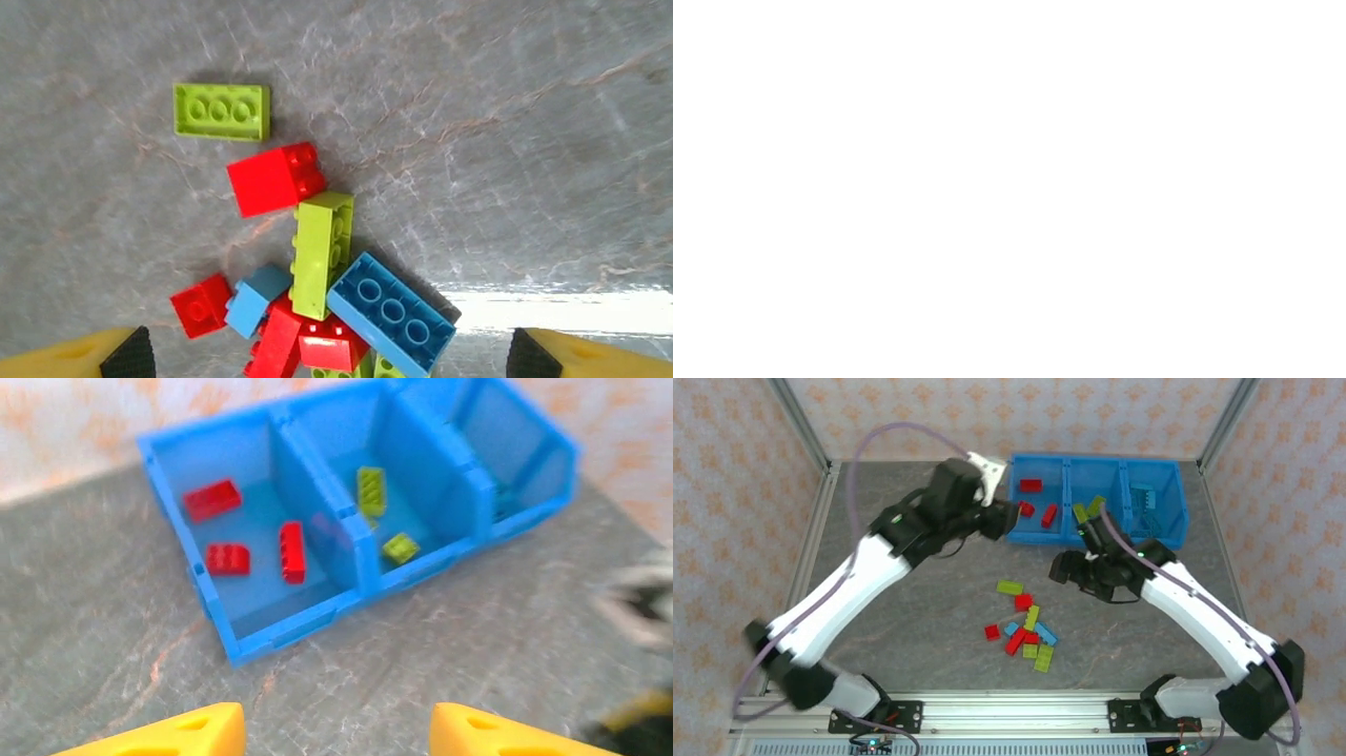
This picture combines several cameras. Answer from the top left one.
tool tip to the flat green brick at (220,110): 215 mm
